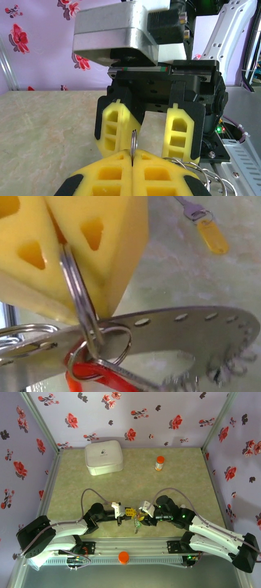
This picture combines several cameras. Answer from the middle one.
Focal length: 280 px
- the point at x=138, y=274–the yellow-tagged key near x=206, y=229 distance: 9.6 cm.
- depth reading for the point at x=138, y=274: 29.4 cm.
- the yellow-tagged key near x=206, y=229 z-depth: 31.8 cm.
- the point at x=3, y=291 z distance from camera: 6.5 cm.
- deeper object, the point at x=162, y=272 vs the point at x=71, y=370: The point at x=162, y=272.
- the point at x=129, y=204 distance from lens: 5.9 cm.
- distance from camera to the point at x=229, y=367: 24.1 cm.
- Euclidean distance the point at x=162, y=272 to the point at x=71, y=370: 21.9 cm.
